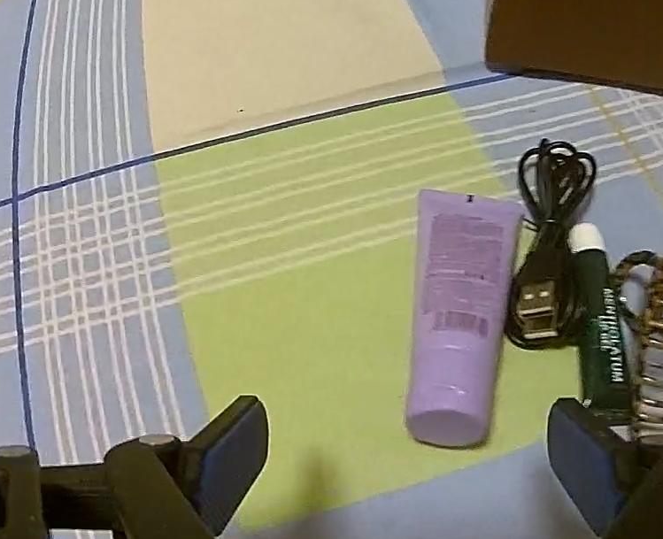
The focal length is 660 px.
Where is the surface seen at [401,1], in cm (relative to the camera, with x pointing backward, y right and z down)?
(-34.1, 3.6, -14.7)

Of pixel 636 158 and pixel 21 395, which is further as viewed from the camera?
pixel 636 158

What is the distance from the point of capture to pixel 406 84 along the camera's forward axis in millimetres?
311

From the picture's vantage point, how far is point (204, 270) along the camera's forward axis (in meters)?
0.266

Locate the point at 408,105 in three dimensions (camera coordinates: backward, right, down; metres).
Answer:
(-0.304, 0.036, -0.077)

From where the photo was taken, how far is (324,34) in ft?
1.082

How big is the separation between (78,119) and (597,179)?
252 millimetres

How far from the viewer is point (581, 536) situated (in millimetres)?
206

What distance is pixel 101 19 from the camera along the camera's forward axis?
0.346m

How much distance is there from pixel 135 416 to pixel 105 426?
1.3 cm

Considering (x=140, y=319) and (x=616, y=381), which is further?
(x=140, y=319)

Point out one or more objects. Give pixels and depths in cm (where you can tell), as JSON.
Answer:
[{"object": "checked tablecloth", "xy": [264, 23], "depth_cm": 33.5}, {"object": "coiled black USB cable", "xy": [547, 253]}, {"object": "green lip balm stick", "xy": [605, 342], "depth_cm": 22.7}, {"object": "purple tube", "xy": [458, 315], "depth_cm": 21.9}]

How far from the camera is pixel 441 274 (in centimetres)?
23.2

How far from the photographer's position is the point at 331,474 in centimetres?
22.3

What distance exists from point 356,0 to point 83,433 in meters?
0.258

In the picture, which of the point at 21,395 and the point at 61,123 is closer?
the point at 21,395

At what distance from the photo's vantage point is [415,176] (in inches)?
11.18
